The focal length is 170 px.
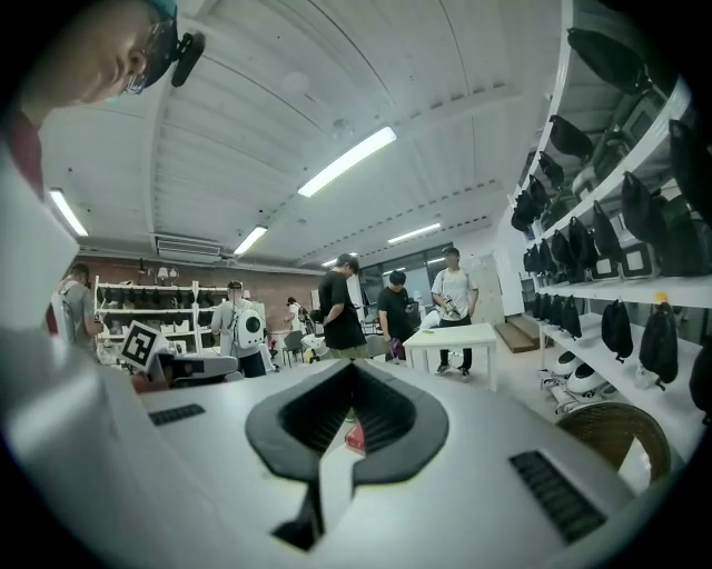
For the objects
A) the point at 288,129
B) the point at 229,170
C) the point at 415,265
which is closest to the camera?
the point at 288,129

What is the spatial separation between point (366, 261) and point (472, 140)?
4.298 meters

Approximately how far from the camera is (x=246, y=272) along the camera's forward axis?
13.486 feet

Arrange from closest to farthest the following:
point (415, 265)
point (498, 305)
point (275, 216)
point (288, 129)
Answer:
1. point (288, 129)
2. point (275, 216)
3. point (498, 305)
4. point (415, 265)

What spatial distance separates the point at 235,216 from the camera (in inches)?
95.80

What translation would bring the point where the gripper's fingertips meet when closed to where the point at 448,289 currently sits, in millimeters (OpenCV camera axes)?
(1186, 93, 1832)

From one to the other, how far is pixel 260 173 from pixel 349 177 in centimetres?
118.1

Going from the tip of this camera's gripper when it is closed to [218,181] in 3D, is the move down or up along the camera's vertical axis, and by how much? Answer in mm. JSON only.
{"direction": "up", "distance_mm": 1303}

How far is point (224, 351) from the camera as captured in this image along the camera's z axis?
1.610 meters

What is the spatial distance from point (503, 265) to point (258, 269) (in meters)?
6.463

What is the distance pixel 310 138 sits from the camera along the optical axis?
1429 mm

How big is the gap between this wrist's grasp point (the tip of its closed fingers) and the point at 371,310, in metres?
5.575

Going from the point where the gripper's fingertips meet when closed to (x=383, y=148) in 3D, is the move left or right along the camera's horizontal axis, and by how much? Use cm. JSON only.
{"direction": "right", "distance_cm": 34.0}

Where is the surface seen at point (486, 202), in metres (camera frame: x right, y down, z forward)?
(2.946, -1.681, 2.989)

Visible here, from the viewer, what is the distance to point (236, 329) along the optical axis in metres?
1.660

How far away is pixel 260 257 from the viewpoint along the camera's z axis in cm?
443.7

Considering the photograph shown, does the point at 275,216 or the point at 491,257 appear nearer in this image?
the point at 275,216

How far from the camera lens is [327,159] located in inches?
69.26

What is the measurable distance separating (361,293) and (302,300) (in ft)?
6.295

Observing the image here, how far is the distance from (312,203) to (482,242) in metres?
4.413

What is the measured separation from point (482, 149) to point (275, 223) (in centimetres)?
340.6

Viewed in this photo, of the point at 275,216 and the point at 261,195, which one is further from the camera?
the point at 275,216

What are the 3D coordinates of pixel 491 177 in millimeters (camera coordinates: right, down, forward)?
(2391, -1770, 2188)

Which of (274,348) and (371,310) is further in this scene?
(371,310)

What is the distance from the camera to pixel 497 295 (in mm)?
3348

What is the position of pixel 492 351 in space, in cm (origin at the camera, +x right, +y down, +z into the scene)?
(109.0, 58.7, 104.5)

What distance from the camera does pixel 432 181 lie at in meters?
2.367
